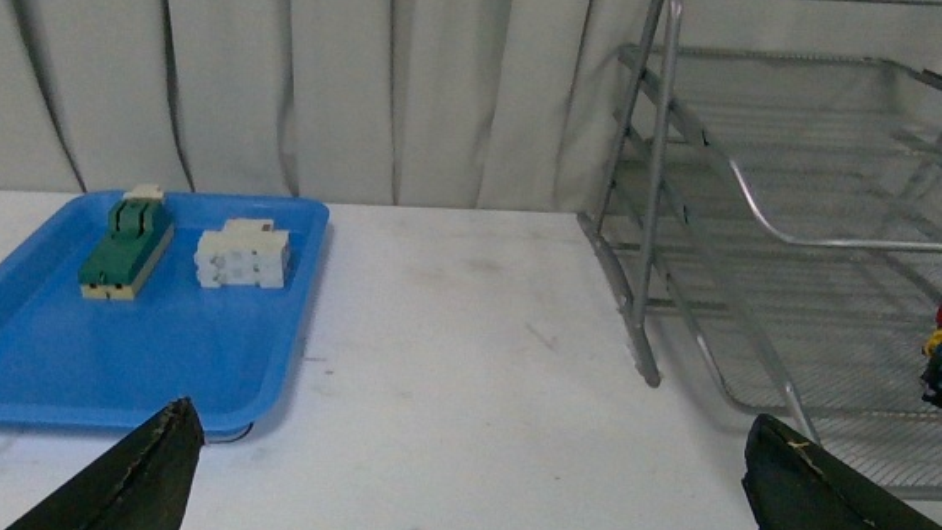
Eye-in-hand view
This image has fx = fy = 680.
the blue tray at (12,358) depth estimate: 50.9 cm
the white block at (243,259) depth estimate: 57.2 cm
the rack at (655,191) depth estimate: 49.0 cm
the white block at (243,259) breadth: 7.9 cm
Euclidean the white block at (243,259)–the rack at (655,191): 33.3 cm
